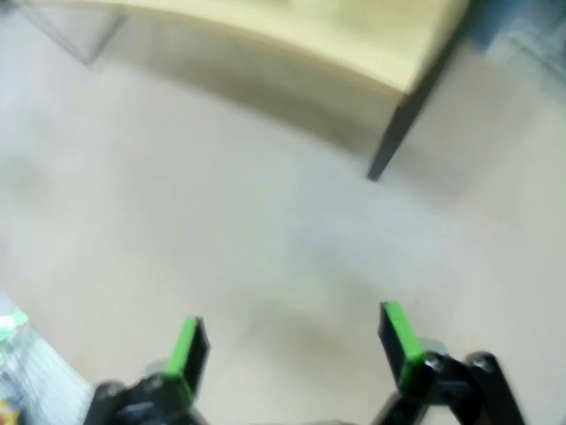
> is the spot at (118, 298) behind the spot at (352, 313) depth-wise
yes
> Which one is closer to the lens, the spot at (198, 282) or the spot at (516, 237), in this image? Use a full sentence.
Of the spot at (198, 282) and the spot at (516, 237), the camera is closer to the spot at (516, 237).
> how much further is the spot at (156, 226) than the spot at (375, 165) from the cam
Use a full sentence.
Compared with the spot at (375, 165), the spot at (156, 226) is farther from the lens by 7.7 cm.
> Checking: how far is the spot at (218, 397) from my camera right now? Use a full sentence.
The spot at (218, 397) has a depth from the camera of 34.0 cm.
